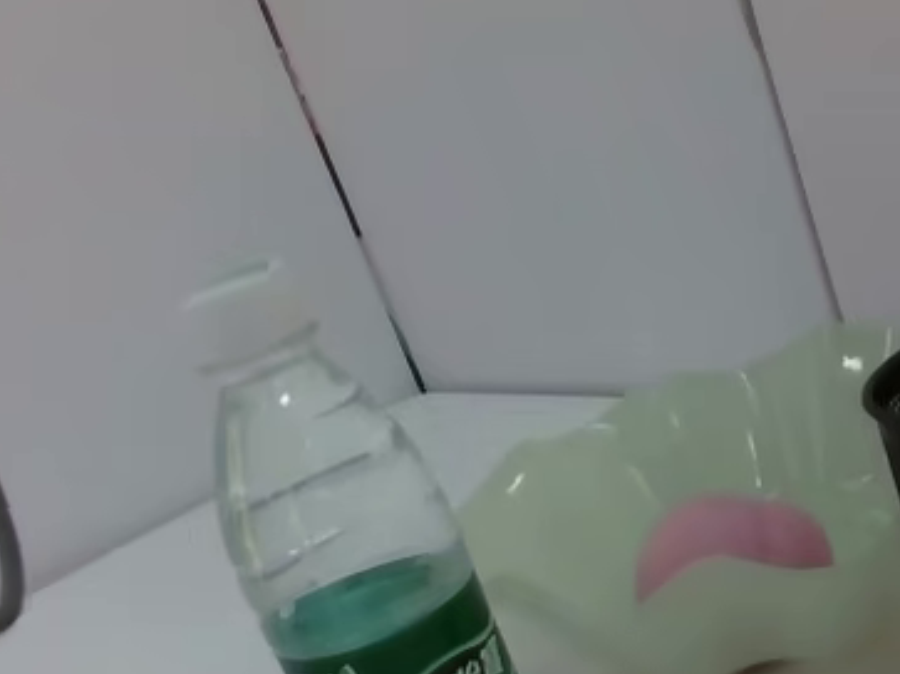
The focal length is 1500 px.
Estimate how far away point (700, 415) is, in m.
0.60
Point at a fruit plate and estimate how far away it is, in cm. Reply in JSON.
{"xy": [583, 526], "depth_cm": 57.2}
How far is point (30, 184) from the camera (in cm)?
84.9
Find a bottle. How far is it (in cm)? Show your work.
Location: (343, 533)
Endpoints: (262, 623), (456, 530)
Size in pixels = √((456 − 262)² + (623 − 530)²) = 215 px
True size ≈ 5.7 cm
Distance from the camera = focal length × true size / size in pixels = 1500 × 5.7 / 215 = 39.8 cm
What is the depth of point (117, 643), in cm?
72.6
